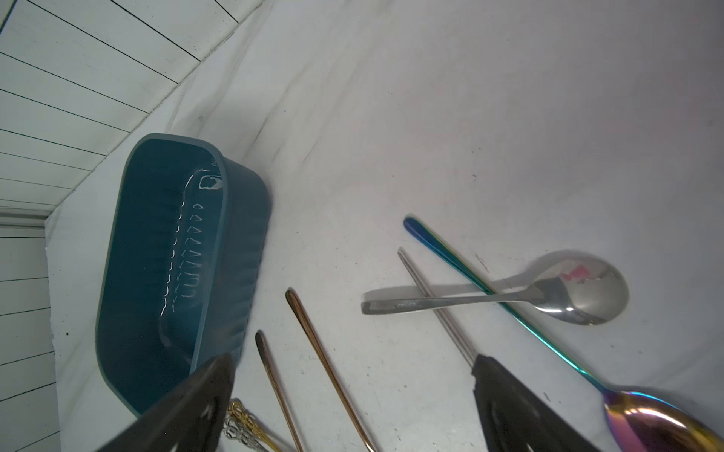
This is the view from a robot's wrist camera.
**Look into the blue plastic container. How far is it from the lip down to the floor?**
About 6.2 cm.

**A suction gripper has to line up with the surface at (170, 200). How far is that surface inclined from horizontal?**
About 82 degrees.

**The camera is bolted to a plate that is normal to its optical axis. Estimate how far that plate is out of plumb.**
About 67 degrees.

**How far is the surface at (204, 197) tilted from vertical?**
About 83 degrees.

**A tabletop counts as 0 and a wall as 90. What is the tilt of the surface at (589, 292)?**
About 1 degree.

